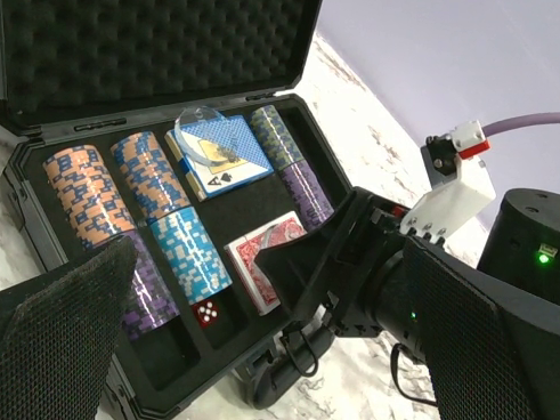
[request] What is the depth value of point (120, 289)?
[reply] It's roughly 13.9cm from the lens.
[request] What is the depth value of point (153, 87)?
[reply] 38.6cm.
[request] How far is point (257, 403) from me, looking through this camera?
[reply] It's about 37.6cm away.
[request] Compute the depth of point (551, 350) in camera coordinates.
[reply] I'd estimate 6.8cm.
